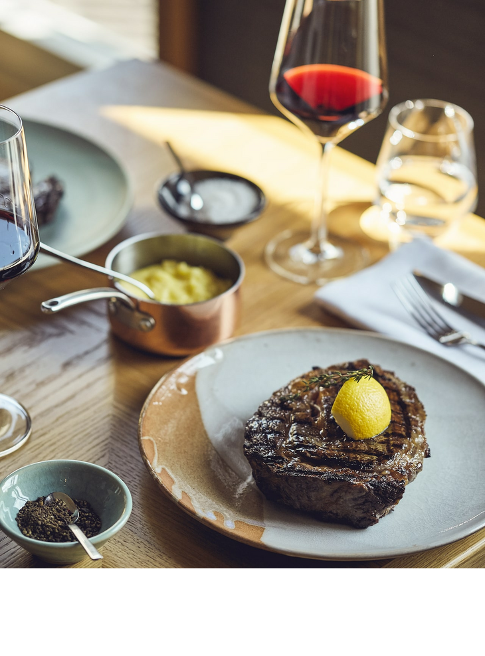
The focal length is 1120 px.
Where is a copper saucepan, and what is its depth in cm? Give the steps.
Pixel: (167, 317)
Endpoints: (41, 305), (238, 293)
Apparent span = sqrt((238 - 41)^2 + (305 - 293)^2) = 197 px
Real span ≈ 14.6 cm
Depth = focal length * real span / apparent span = 1120 * 14.6 / 197 = 83.0 cm
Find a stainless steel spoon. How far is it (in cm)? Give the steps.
Pixel: (95, 268)
Endpoints: (40, 246), (153, 295)
Apparent span = sqrt((153 - 40)^2 + (295 - 246)^2) = 123 px
Real span ≈ 8.8 cm
Depth = focal length * real span / apparent span = 1120 * 8.8 / 123 = 80.1 cm
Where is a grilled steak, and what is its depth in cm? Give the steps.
Pixel: (331, 456)
Endpoints: (244, 448), (428, 455)
Apparent span = sqrt((428 - 244)^2 + (455 - 448)^2) = 184 px
Real span ≈ 11.7 cm
Depth = focal length * real span / apparent span = 1120 * 11.7 / 184 = 71.2 cm
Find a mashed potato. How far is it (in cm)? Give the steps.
Pixel: (178, 282)
Endpoints: (121, 282), (230, 285)
Apparent span = sqrt((230 - 121)^2 + (285 - 282)^2) = 109 px
Real span ≈ 8.4 cm
Depth = focal length * real span / apparent span = 1120 * 8.4 / 109 = 86.3 cm
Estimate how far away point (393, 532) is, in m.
0.70
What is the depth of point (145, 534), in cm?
71.4
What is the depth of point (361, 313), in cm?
88.9
